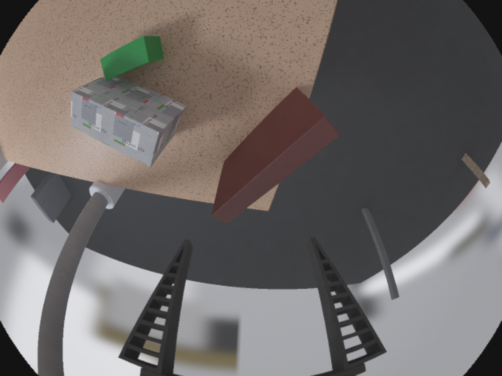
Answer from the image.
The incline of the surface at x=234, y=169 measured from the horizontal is 90 deg.
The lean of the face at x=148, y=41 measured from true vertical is 1 deg.
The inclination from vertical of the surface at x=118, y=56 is 90 deg.
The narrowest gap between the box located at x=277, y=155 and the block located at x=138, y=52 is 17 centimetres.
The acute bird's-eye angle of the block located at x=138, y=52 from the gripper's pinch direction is 4 deg.
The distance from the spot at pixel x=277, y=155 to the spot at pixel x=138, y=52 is 21 centimetres.
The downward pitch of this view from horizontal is 46 deg.
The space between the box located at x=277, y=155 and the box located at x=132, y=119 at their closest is 10 centimetres.
